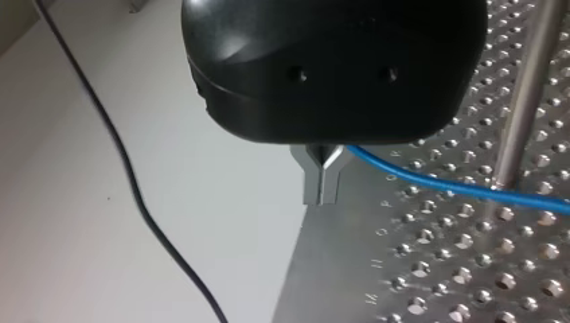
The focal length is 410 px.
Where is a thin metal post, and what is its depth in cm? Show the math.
Location: (523, 120)
Endpoints: (516, 90), (540, 96)
Size in pixels = sqrt((540 - 516)^2 + (96 - 90)^2) = 25 px
Actual size: about 1.1 cm
Depth = focal length * actual size / size in pixels = 410 * 1.1 / 25 = 18.0 cm
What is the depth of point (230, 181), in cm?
118.5
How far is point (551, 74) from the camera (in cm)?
28.1
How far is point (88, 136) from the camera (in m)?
1.49
